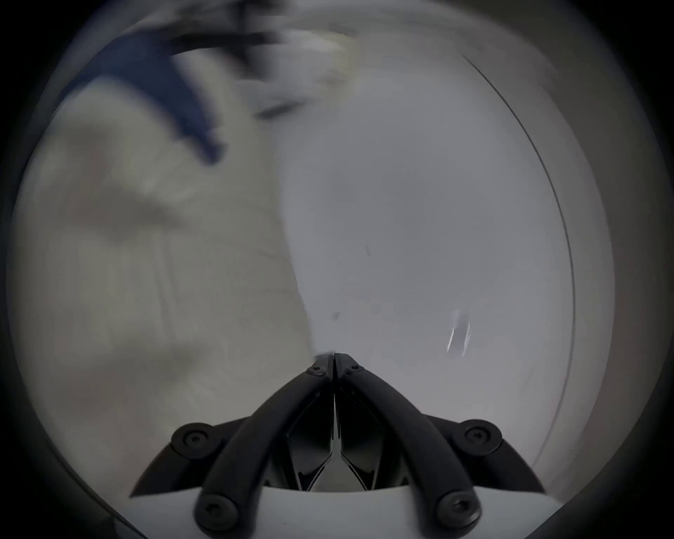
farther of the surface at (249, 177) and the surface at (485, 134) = surface at (485, 134)
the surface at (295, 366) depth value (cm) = 85.8
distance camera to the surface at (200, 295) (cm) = 33.4
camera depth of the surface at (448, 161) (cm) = 113.5
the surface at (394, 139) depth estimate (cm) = 120.3
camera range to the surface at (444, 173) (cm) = 113.8
